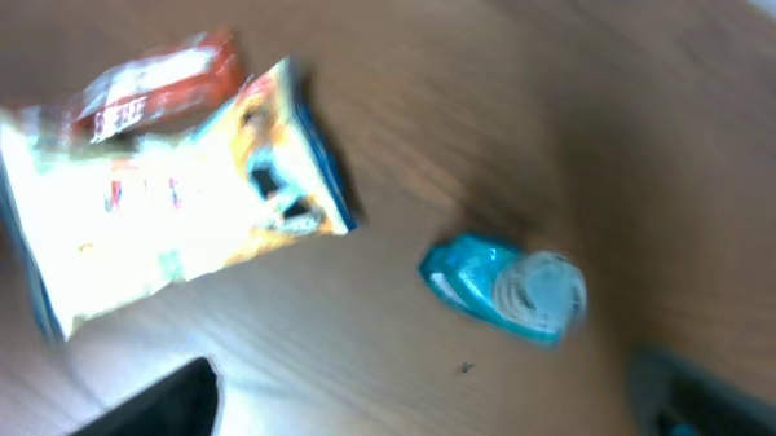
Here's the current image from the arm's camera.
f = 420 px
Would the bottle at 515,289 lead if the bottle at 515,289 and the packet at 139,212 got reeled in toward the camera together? yes
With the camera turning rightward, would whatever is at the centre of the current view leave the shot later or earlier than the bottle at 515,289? earlier
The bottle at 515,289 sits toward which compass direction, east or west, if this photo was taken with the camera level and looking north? east
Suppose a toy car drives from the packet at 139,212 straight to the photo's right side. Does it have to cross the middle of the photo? yes
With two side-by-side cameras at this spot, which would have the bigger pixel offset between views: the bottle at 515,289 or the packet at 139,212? the bottle
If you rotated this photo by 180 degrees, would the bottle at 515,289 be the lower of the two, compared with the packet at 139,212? no
